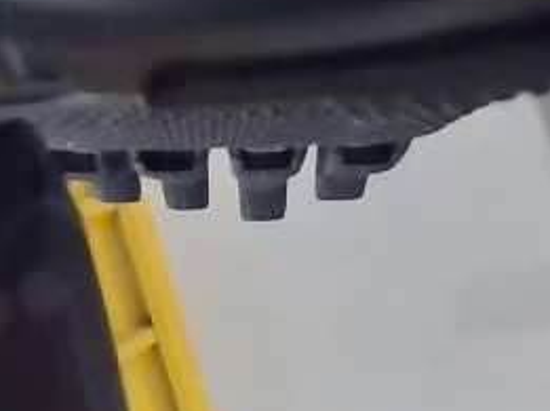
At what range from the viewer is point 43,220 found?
0.062 meters

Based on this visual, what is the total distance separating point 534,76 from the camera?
0.236 ft

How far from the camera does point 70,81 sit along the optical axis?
6.1 cm

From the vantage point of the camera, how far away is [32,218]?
6.1 cm

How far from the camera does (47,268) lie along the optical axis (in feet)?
0.198

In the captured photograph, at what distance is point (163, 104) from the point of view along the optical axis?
2.67 inches

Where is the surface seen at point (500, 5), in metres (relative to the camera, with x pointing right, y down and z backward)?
(0.021, -0.019, -0.066)

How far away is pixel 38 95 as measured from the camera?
0.062 metres

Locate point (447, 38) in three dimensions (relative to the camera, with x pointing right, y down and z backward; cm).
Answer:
(1.7, -1.6, -6.8)

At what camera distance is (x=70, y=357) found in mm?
60

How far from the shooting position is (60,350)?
0.190 feet

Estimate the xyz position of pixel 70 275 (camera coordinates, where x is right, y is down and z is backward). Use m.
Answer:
(-0.021, 0.007, -0.063)
